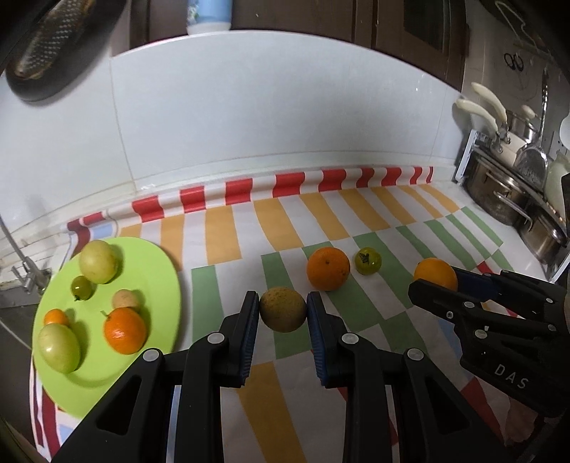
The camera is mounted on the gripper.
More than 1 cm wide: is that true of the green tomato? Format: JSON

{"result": true}

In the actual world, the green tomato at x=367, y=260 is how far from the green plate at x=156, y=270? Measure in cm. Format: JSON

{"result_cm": 21.8}

